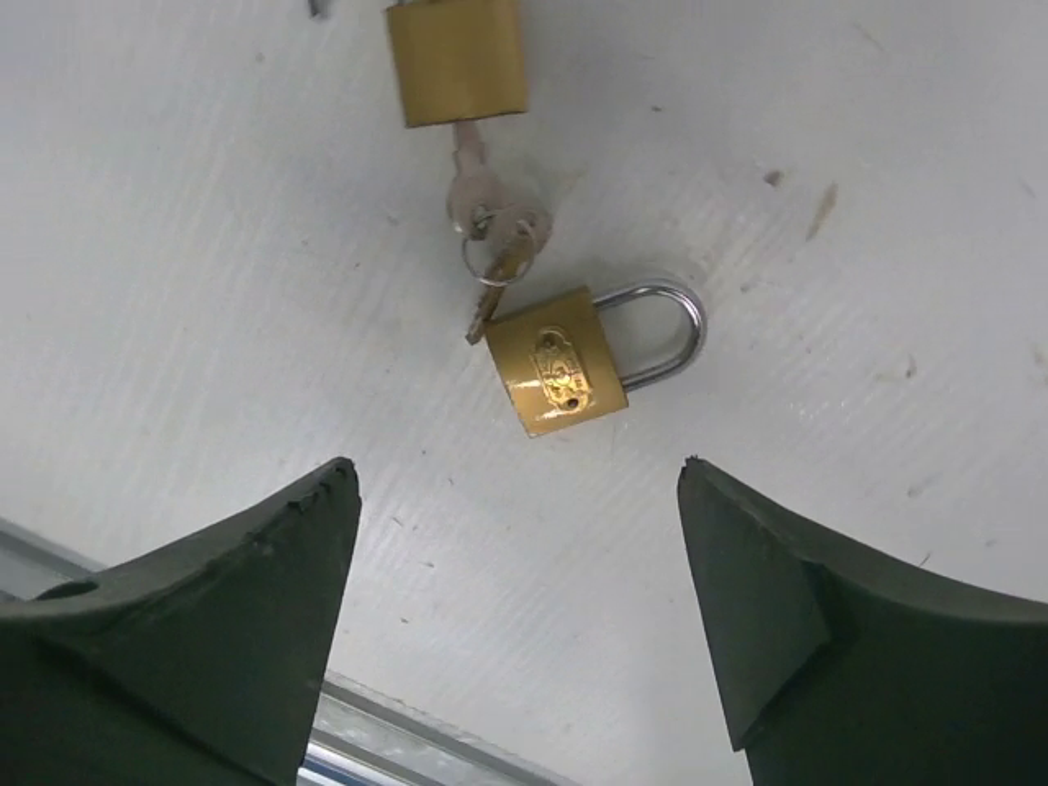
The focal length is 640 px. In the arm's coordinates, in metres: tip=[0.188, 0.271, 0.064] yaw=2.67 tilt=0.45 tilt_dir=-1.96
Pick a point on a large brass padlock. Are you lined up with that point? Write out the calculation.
Large brass padlock: at (456, 48)
Where the gripper would land: (526, 409)
Error right in the picture ≈ -0.016 m
Error up in the picture ≈ 0.091 m
Picture right, in the arm's axes = (cos(yaw), sin(yaw)) = (cos(2.67), sin(2.67)) = (-0.891, 0.454)
Picture up, in the arm's axes = (-sin(yaw), cos(yaw)) = (-0.454, -0.891)
Move = error right × picture right + error up × picture up = -0.016 × (-0.891, 0.454) + 0.091 × (-0.454, -0.891) = (-0.027, -0.088) m
Target = tip + move = (0.188, 0.271) + (-0.027, -0.088) = (0.161, 0.183) m
Distance to move = √((-0.027)² + (-0.088)²) = 0.092 m
Lined up (within 0.02 m)? 0.092 ≥ 0.02, so no
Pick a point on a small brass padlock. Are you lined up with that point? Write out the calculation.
Small brass padlock: at (551, 352)
Where the gripper would land: (526, 409)
Error right in the picture ≈ 0.007 m
Error up in the picture ≈ 0.017 m
Picture right, in the arm's axes = (cos(yaw), sin(yaw)) = (cos(2.67), sin(2.67)) = (-0.891, 0.454)
Picture up, in the arm's axes = (-sin(yaw), cos(yaw)) = (-0.454, -0.891)
Move = error right × picture right + error up × picture up = 0.007 × (-0.891, 0.454) + 0.017 × (-0.454, -0.891) = (-0.014, -0.012) m
Target = tip + move = (0.188, 0.271) + (-0.014, -0.012) = (0.174, 0.259) m
Distance to move = √((-0.014)² + (-0.012)²) = 0.018 m
Lined up (within 0.02 m)? 0.018 < 0.02, so yes
